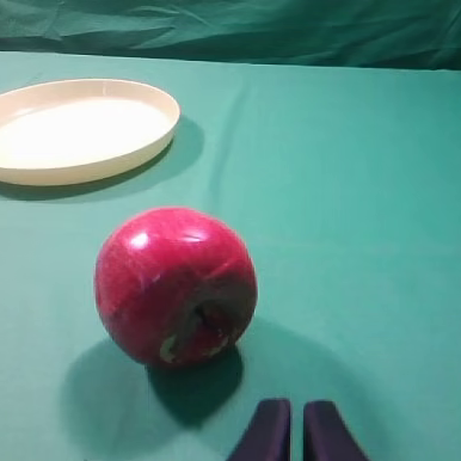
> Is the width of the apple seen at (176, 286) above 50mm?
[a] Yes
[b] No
[a]
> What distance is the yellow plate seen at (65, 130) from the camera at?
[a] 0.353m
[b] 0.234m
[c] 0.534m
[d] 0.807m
[c]
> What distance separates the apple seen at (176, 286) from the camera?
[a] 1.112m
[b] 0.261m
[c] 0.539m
[b]
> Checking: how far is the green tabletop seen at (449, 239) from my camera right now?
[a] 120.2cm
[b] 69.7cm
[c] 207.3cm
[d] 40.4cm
[d]
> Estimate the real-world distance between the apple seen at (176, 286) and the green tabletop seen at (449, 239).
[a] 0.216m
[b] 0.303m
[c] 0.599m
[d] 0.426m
[a]
